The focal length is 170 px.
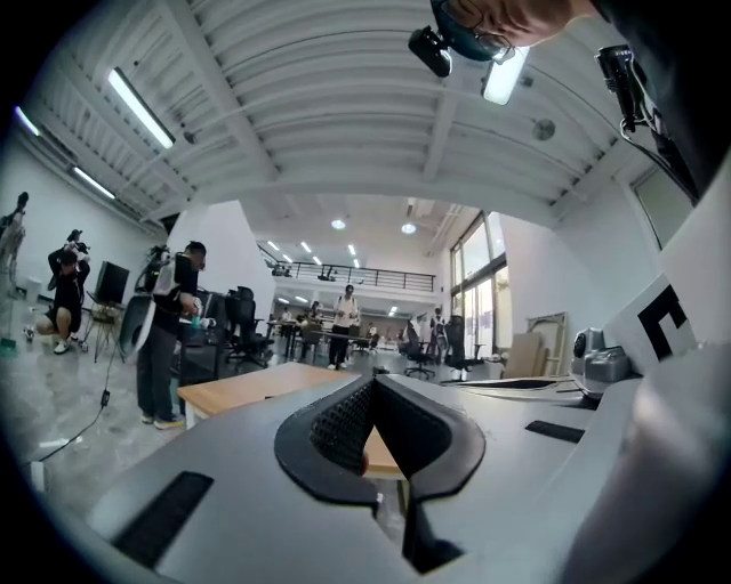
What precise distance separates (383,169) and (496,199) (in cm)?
143.9

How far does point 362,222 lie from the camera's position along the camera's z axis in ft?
22.188

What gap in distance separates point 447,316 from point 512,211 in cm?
474.4

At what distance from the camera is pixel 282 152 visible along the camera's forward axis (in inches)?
63.72

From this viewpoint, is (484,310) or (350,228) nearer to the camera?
(484,310)

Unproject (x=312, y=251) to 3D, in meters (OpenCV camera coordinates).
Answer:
(-2.408, -1.627, 6.811)

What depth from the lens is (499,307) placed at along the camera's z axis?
139.84 inches

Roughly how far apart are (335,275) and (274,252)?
3.085 metres

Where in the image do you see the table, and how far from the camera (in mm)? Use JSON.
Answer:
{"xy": [247, 388], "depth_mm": 650}

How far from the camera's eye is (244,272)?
3.901 m

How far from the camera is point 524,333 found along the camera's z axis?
2.203 meters

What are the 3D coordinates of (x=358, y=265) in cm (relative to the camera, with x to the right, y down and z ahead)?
(-49.7, -99.1, 656.6)

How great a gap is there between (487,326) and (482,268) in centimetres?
156.4

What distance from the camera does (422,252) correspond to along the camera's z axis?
6495 millimetres

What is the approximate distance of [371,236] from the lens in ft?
22.138

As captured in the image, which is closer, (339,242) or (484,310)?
(484,310)

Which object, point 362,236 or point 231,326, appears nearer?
point 231,326

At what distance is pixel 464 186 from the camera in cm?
173.2
